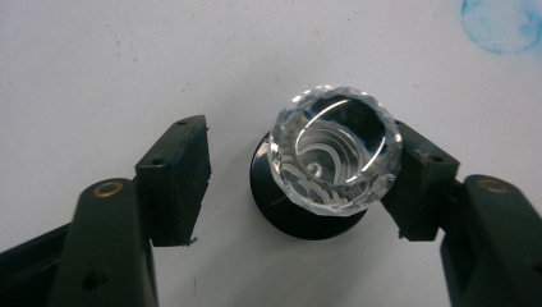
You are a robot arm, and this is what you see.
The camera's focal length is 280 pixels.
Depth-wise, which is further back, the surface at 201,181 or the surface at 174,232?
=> surface at 201,181
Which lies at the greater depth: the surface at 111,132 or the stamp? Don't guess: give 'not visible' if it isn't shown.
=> surface at 111,132
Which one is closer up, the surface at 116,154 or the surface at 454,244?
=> surface at 454,244
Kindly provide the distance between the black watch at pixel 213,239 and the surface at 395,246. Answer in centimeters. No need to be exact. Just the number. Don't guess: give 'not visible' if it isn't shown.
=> not visible
